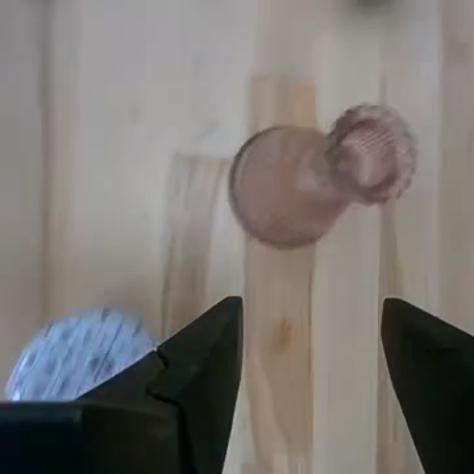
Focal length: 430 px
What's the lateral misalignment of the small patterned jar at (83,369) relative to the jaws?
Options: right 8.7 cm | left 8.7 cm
left 8.7 cm
